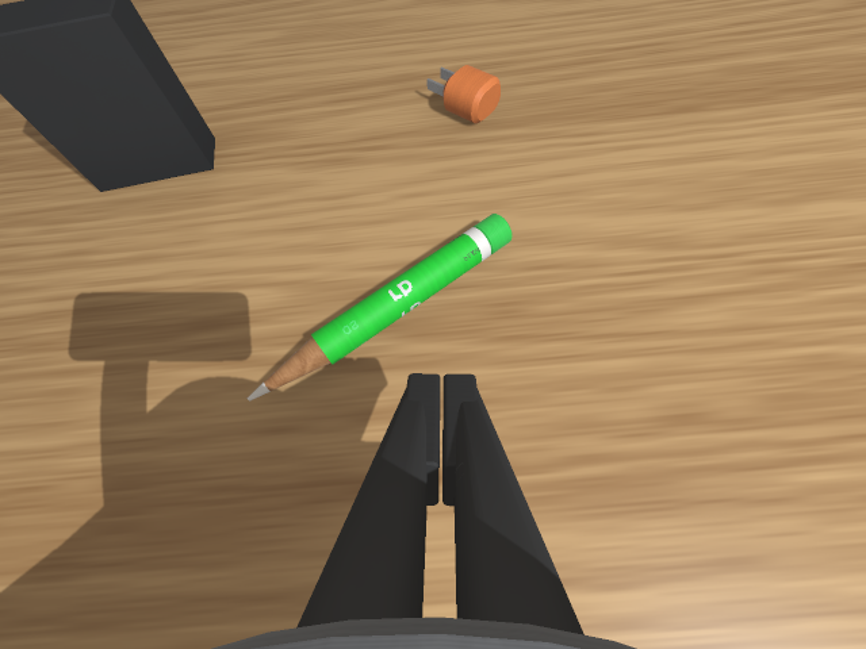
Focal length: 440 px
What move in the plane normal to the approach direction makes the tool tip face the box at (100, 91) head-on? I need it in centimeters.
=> 16.3 centimeters left / 8.2 centimeters up.
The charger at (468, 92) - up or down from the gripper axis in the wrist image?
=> Up.
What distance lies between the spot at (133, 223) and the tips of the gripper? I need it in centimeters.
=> 21.9 centimeters.
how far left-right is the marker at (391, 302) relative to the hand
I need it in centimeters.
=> 2.2 centimeters left.
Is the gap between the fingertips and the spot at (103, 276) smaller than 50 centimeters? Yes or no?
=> Yes.
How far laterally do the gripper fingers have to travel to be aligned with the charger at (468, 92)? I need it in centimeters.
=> 1.3 centimeters right.
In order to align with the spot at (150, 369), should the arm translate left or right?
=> Left.
